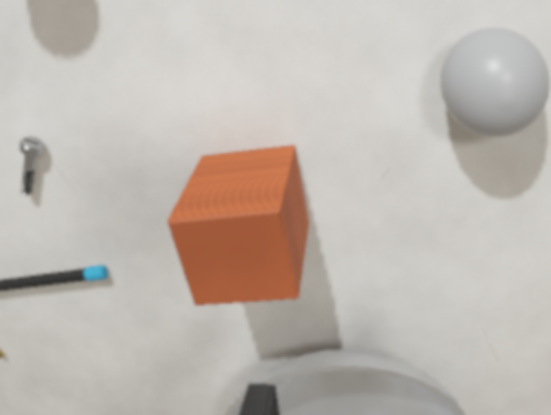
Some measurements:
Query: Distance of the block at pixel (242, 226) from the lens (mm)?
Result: 204
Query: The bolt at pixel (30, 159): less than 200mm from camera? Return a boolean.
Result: False
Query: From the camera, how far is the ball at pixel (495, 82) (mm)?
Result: 182
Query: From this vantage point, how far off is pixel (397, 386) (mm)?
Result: 304
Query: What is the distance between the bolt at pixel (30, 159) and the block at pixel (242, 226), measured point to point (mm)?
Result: 117
